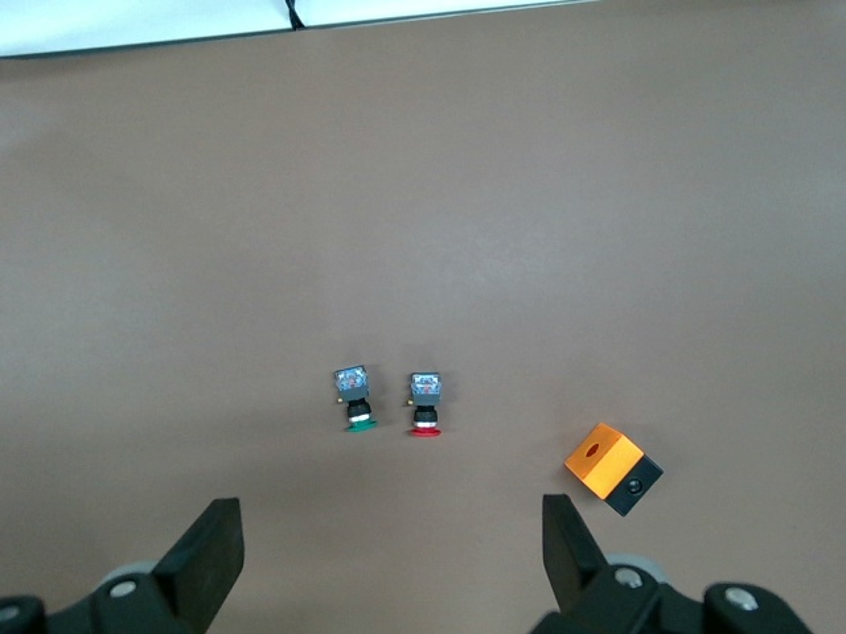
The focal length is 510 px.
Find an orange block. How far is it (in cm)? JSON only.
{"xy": [606, 456], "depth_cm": 57.9}
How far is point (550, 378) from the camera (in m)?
0.65
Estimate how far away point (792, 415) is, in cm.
66.0
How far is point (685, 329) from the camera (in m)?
0.66
